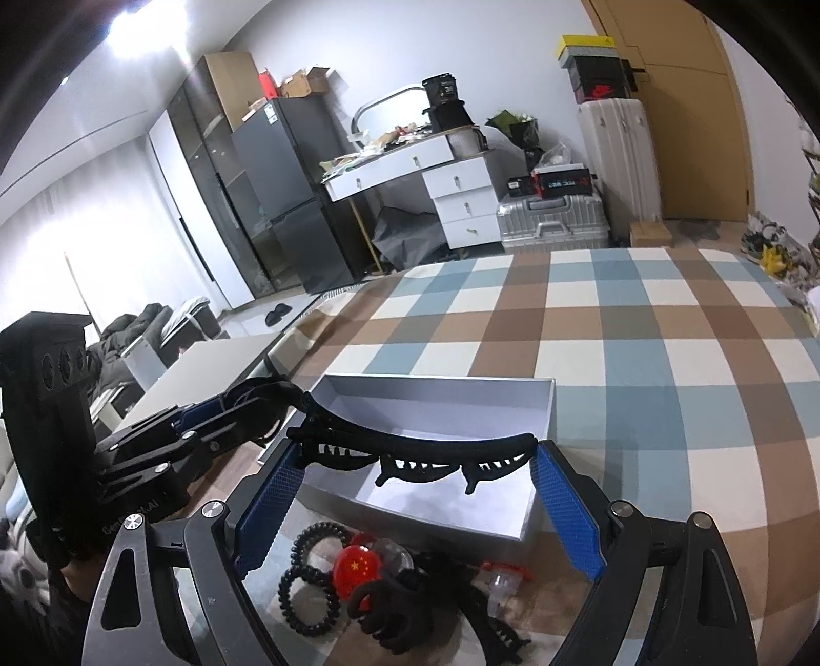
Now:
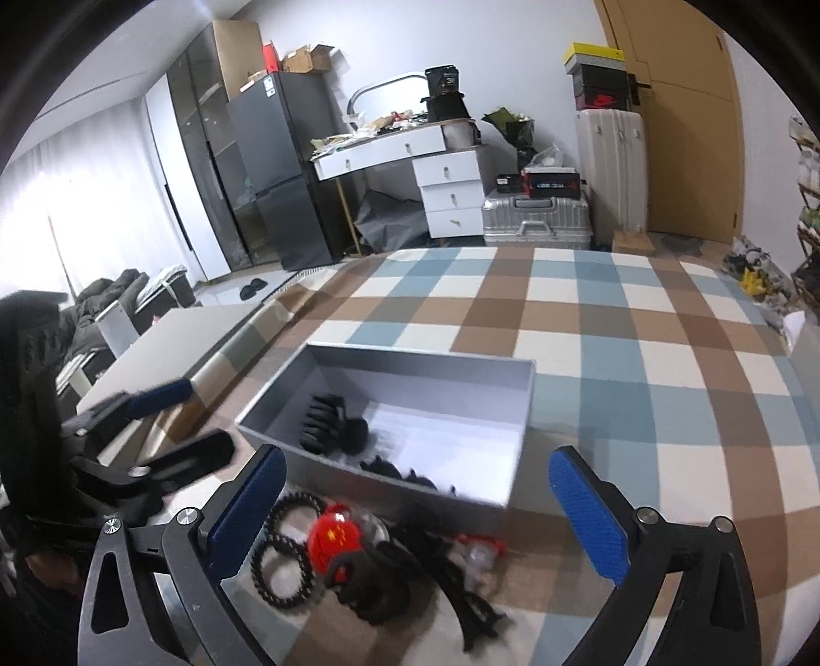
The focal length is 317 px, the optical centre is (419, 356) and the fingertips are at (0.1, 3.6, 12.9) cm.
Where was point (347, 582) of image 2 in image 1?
[370, 611]
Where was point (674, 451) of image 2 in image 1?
[705, 455]
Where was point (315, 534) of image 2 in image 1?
[339, 564]
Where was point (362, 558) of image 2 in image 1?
[385, 587]
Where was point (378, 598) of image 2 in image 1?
[402, 626]
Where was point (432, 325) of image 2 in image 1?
[452, 343]
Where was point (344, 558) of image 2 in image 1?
[367, 588]
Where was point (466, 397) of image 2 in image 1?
[487, 419]
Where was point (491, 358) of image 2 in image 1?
[509, 379]
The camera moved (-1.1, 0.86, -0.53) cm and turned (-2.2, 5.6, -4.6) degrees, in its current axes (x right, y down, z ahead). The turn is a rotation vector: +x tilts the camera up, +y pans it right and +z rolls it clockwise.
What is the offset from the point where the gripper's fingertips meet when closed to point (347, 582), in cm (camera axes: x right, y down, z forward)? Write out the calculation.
Match in image 1: (370, 611)
Lens distortion: too large to triangulate
Estimated depth: about 13.9 cm
Right of the camera: about -4.0 cm
Down from the camera: about 12.6 cm
Offset = (right, down, depth) - fingertips = (-4.0, 12.6, 13.9) - (0.1, 3.6, 12.9) = (-4.1, 9.0, 1.0) cm
If I closed now, would that point be between the fingertips? no
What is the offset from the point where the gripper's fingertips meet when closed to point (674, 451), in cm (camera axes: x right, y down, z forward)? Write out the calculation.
Match in image 1: (705, 455)
Lens distortion: too large to triangulate
Estimated depth: about 16.5 cm
Right of the camera: about 18.4 cm
Down from the camera: about 6.9 cm
Offset = (right, down, depth) - fingertips = (18.4, 6.9, 16.5) - (0.1, 3.6, 12.9) = (18.3, 3.3, 3.6) cm
If I closed now, would that point be between the fingertips? no
